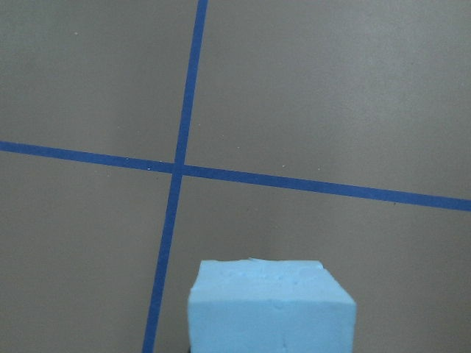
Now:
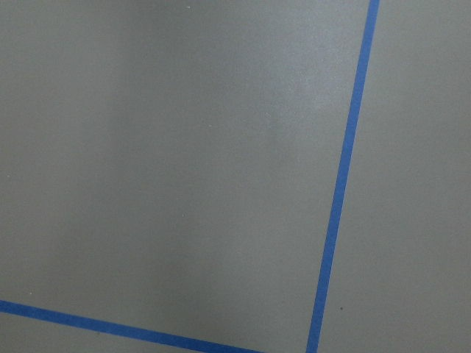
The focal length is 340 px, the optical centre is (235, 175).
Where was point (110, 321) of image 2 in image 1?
[408, 190]
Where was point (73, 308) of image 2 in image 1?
[369, 180]
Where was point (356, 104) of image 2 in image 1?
out of view
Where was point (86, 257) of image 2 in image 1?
[373, 130]
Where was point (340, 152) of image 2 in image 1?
out of view
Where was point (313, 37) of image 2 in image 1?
out of view
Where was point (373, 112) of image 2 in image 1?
out of view
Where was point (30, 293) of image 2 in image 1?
[322, 169]
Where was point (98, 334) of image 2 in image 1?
[398, 204]
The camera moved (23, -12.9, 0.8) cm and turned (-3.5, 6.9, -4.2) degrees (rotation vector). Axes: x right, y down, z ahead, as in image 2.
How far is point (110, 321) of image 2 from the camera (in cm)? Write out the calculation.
Same point in image 1: (408, 190)
Lens distortion: small
Without the rotation = (408, 190) rotated by (3.5, -6.9, 4.2) degrees = (358, 179)
Shift in x = 358 - 110 = 248 px
Pixels from centre = 358 - 235 = 123 px
Depth = (focal length * move right - pixels from centre * move ahead) / shift = (340 * 23 - 123 * 0.8) / 248 = (7820 - 98.4) / 248 = 7721.6 / 248 = 31.1 cm
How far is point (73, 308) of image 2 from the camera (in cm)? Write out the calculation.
Same point in image 1: (369, 180)
Lens distortion: small
Without the rotation = (369, 180) rotated by (3.5, -6.9, 4.2) degrees = (324, 167)
Shift in x = 324 - 73 = 251 px
Pixels from centre = 324 - 235 = 89 px
Depth = (focal length * move right - pixels from centre * move ahead) / shift = (340 * 23 - 89 * 0.8) / 251 = (7820 - 71.2) / 251 = 7748.8 / 251 = 30.9 cm
